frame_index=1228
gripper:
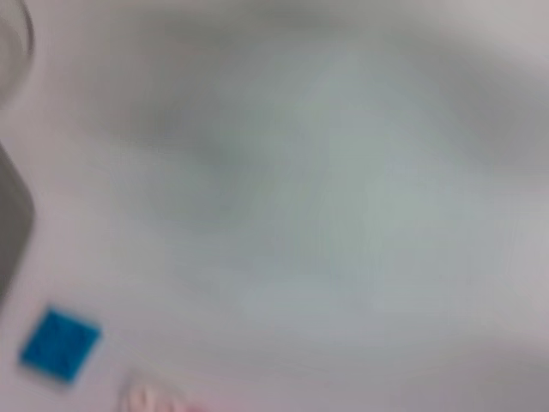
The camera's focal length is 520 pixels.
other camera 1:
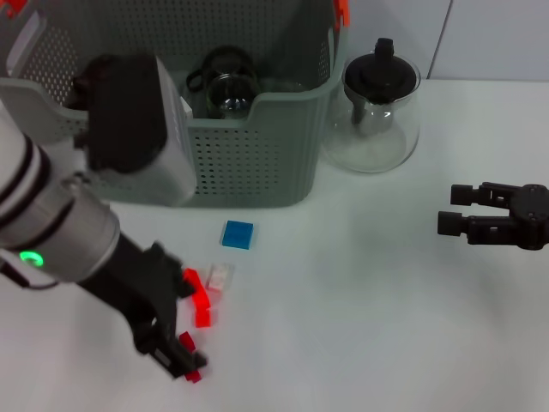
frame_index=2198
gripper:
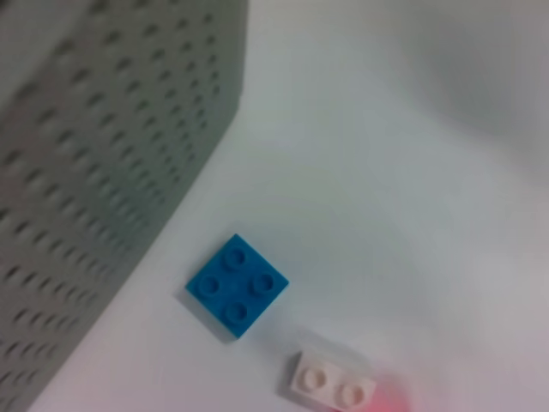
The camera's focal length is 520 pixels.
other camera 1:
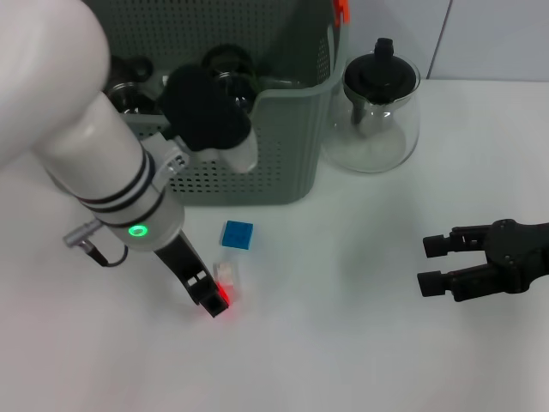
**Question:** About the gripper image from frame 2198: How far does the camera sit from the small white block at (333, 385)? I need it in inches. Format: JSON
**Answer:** {"value_in": 8}

